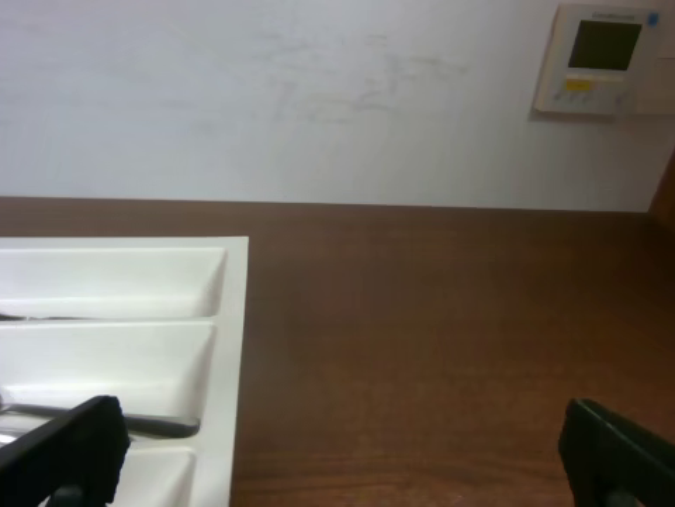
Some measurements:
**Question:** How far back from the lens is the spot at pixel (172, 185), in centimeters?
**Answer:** 59.8

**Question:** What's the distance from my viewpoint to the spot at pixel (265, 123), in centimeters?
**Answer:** 57.3

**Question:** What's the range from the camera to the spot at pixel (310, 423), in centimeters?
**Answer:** 30.6

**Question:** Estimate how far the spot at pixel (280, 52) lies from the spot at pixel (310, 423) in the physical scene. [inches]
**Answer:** 16.6

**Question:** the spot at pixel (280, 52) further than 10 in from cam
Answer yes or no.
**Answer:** Yes.

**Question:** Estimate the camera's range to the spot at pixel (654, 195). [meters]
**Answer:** 0.671

